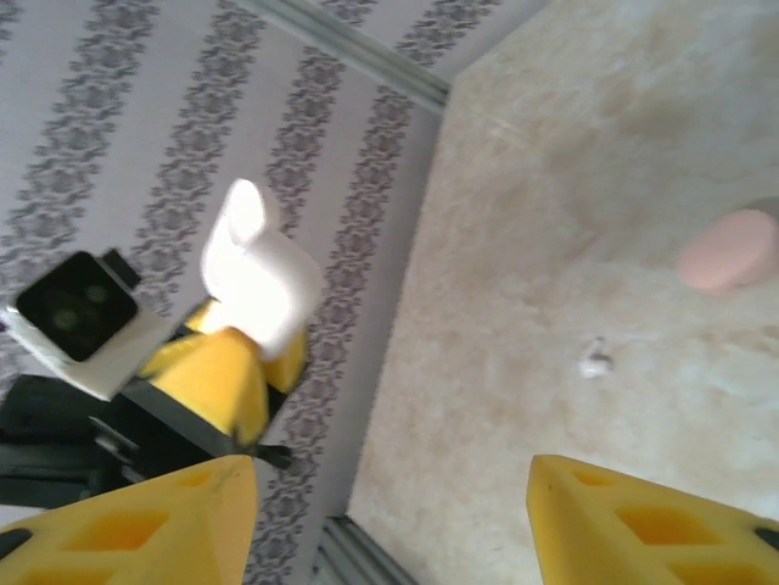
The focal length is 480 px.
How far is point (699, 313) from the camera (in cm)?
32.4
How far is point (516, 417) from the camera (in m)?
0.447
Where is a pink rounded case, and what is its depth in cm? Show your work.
Location: (728, 250)
Opposite edges: (721, 218), (749, 285)
Size in pixels = √((749 − 721)² + (285 − 218)²) = 73 px
Actual size ≈ 4.6 cm
Depth = focal length × actual size ÷ size in pixels = 480 × 4.6 ÷ 73 = 30.2 cm
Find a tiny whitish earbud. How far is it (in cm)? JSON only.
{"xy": [595, 360], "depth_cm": 38.2}
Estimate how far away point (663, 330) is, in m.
0.343
